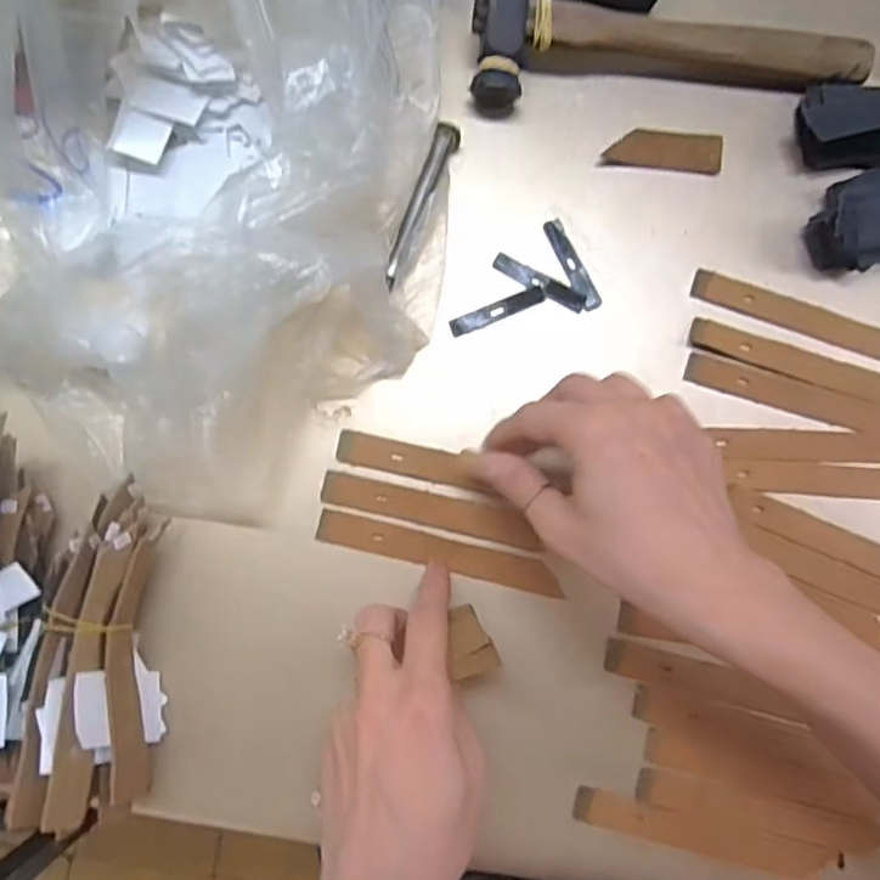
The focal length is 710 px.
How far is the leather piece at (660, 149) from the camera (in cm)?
39.2
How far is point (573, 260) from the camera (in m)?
0.38
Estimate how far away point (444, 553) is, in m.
0.36
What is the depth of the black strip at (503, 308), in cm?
37.6
